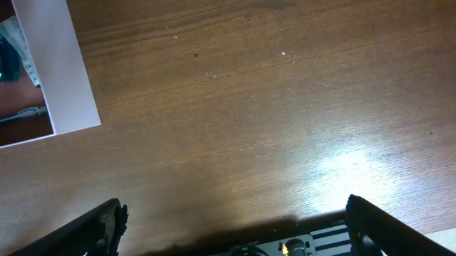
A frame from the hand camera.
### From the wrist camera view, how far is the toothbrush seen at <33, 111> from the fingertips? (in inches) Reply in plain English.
Straight-line range from the fingertips to the toothbrush seen at <33, 111>: 14.8 inches.

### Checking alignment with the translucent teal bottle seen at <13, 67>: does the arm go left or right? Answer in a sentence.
The side of the gripper that the translucent teal bottle seen at <13, 67> is on is the left.

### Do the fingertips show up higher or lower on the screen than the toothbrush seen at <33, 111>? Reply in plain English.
The fingertips are lower in the photo.

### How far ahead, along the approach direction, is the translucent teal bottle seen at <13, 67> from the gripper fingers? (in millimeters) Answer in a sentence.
The gripper's remaining advance to be level with the translucent teal bottle seen at <13, 67> is 243 millimeters.

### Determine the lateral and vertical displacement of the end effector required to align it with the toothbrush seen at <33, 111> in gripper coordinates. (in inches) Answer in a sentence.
To center the toothbrush seen at <33, 111> on the tool axis, the gripper moves 11.2 inches to the left and 1.8 inches down.

